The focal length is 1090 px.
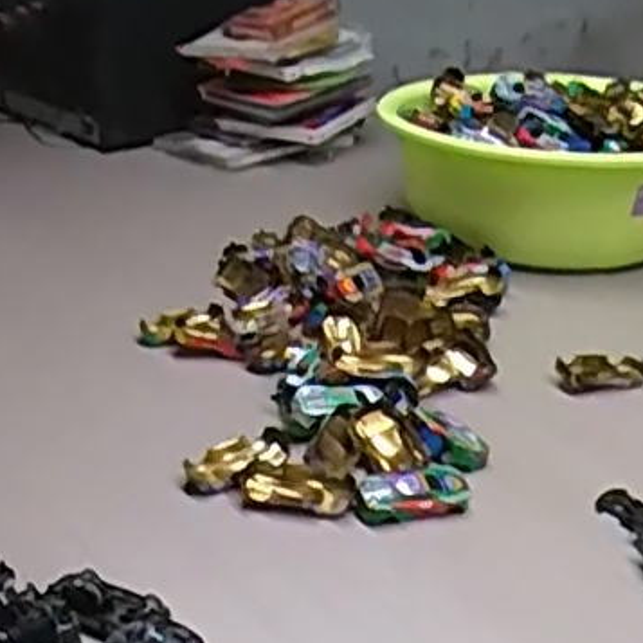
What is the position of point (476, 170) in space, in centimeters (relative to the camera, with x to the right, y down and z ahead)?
(12.7, -12.5, 91.3)

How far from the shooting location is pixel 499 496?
61.9 centimetres

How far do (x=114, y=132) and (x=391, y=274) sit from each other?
0.551 meters

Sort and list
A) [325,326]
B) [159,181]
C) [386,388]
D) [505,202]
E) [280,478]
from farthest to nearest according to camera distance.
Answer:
[159,181] > [505,202] > [325,326] > [386,388] > [280,478]

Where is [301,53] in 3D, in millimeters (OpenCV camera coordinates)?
(-21, -281, 1149)

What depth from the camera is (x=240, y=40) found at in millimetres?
1191

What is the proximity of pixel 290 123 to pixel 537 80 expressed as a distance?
0.941 feet

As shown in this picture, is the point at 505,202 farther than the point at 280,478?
Yes

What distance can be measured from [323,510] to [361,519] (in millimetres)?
22

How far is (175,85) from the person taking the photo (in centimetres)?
127.9

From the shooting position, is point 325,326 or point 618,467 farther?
point 325,326

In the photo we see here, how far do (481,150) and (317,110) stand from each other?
0.339 metres

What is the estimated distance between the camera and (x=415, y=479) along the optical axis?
0.610 m

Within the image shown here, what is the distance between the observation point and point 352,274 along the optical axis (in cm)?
83.3

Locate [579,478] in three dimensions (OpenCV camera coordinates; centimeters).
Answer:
(15.0, 9.1, 64.2)

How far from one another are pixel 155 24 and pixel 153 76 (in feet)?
0.197

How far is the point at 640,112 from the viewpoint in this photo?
3.154 ft

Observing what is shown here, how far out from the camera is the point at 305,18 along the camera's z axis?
119.1 centimetres

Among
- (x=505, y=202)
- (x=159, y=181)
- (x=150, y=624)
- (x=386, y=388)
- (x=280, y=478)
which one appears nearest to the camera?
(x=150, y=624)

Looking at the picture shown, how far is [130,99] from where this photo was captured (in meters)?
1.266

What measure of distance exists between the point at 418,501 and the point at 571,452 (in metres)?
0.123

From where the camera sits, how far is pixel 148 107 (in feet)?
4.185

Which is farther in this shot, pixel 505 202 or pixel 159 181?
pixel 159 181
